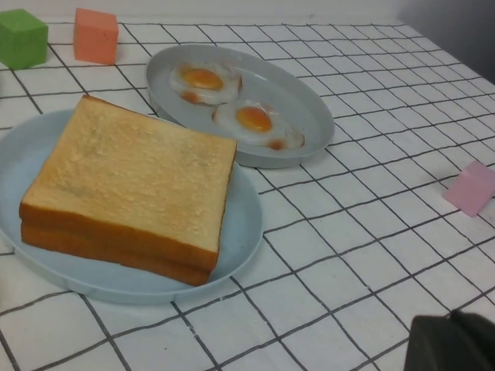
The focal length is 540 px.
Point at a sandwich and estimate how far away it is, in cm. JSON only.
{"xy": [125, 190], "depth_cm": 34.9}
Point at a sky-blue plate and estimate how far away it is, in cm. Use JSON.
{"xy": [5, 176], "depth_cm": 37.1}
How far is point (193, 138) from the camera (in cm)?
41.6
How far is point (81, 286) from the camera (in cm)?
31.9
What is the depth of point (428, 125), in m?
0.718
